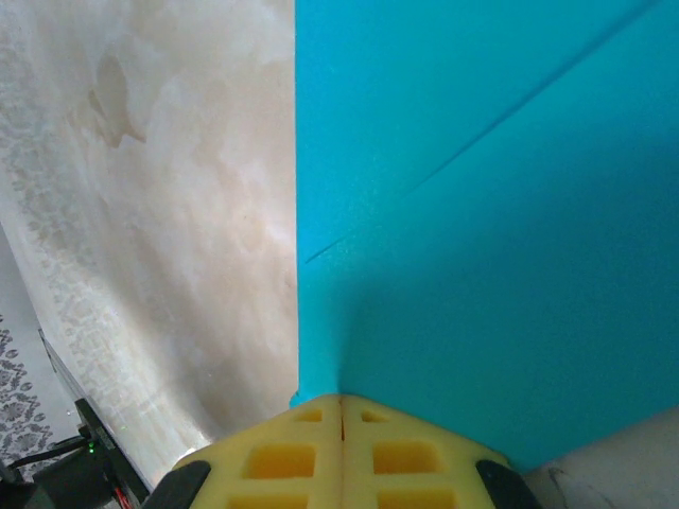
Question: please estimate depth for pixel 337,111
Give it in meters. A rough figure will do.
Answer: Approximately 0.07 m.

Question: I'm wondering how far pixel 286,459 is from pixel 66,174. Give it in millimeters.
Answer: Approximately 204 mm.

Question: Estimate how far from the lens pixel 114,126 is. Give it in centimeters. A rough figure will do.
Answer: Approximately 14 cm.

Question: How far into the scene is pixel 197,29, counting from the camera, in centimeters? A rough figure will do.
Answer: Approximately 9 cm.

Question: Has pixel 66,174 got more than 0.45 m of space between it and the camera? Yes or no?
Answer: No.

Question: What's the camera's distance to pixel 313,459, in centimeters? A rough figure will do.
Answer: Approximately 7 cm.

